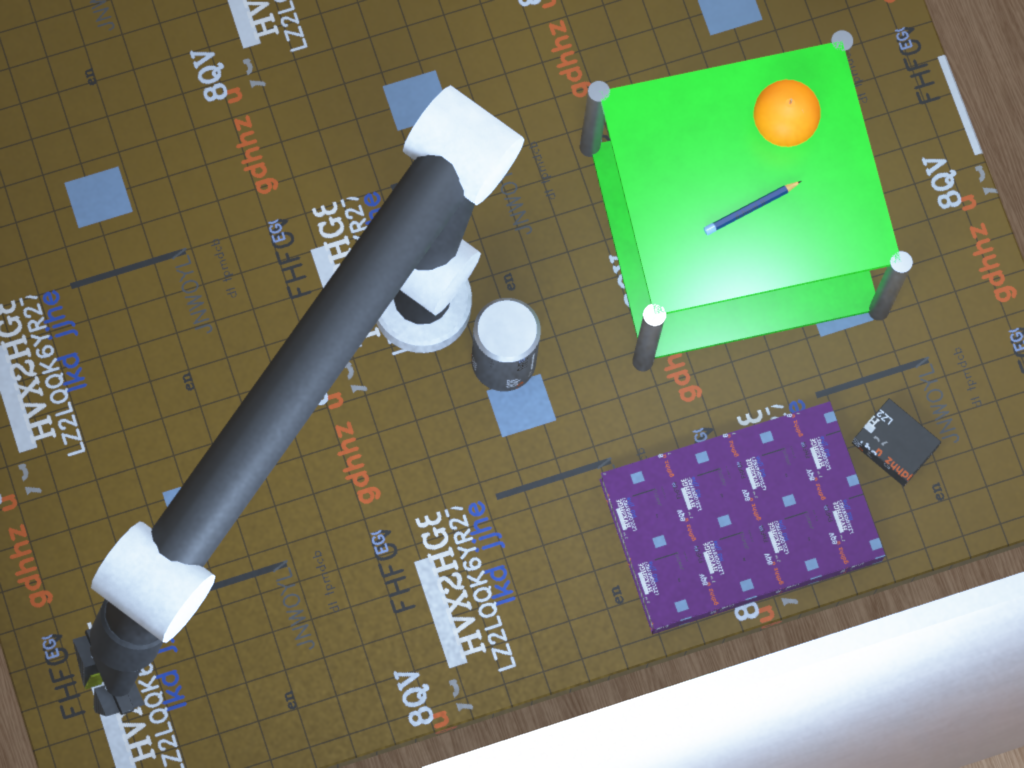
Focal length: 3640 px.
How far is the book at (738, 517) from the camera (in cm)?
367.0
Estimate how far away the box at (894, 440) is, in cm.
364.0
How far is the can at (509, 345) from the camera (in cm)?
358.4
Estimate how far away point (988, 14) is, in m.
4.75
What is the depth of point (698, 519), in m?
3.64
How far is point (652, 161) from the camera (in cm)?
357.8
